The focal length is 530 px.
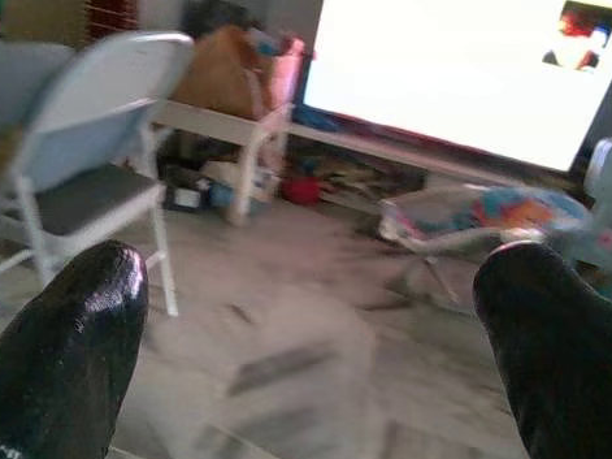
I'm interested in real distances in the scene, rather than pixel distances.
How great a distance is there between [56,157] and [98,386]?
0.991m

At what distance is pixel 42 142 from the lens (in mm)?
858

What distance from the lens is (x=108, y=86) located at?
916 millimetres

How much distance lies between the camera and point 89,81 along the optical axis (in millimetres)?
849

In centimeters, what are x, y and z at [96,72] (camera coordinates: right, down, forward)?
(-34.3, -25.7, 84.9)

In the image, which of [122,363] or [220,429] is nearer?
[122,363]

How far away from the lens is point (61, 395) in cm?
6.1

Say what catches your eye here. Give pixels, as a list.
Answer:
- bright screen (467, 65)

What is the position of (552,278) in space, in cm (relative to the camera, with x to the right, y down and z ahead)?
(4.1, 0.8, 9.0)

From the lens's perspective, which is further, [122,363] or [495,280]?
[495,280]

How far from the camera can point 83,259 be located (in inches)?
3.73

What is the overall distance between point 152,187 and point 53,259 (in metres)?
0.315

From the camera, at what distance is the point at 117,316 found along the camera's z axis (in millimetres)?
81

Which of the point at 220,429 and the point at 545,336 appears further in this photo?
the point at 220,429

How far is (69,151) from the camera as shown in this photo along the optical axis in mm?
977

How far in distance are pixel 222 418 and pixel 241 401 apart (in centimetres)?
7.0

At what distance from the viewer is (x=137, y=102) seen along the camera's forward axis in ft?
3.519

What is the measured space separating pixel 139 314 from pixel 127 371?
1.4 cm
